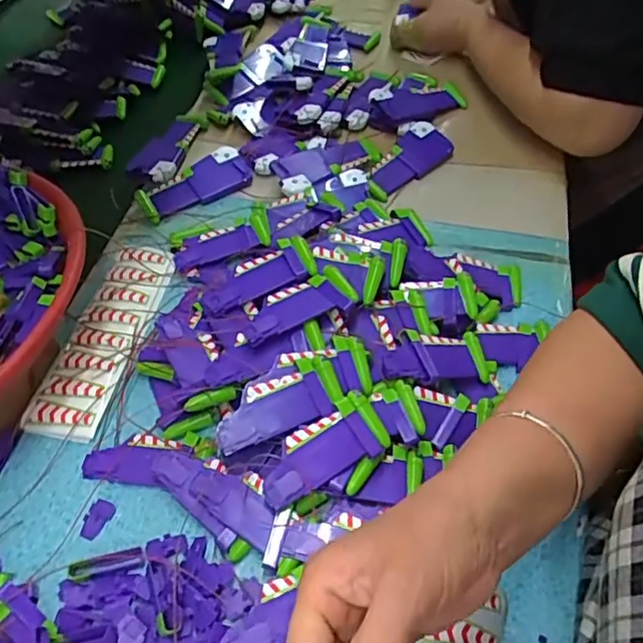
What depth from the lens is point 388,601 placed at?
0.780 feet

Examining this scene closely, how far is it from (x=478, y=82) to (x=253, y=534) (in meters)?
0.61

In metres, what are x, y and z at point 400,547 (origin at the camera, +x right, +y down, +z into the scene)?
(0.034, 0.097, 0.255)

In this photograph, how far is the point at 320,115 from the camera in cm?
66.7

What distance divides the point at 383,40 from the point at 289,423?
0.63m

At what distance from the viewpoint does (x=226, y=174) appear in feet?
2.07

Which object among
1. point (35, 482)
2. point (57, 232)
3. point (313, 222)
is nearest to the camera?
point (35, 482)

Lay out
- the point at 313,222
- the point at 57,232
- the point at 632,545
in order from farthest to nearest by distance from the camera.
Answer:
1. the point at 313,222
2. the point at 57,232
3. the point at 632,545

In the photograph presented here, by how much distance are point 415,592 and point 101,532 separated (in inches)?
9.85

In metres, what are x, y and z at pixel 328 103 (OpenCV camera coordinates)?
(0.007, -0.250, 0.680)

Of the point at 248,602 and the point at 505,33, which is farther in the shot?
the point at 505,33

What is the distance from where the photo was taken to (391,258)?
0.50 m

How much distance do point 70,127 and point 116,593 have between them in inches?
20.94

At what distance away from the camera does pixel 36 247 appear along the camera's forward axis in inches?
18.92

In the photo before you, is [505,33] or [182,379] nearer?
[182,379]

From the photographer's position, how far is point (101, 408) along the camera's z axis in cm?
45.5

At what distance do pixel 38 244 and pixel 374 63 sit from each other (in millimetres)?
528

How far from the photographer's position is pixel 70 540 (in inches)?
15.69

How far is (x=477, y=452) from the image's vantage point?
0.30 meters

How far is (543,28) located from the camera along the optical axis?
0.71 metres

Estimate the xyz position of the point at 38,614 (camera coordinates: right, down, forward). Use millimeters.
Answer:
(-169, 175, 355)

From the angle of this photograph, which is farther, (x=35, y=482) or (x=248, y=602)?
(x=35, y=482)

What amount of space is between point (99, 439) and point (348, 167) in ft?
1.19
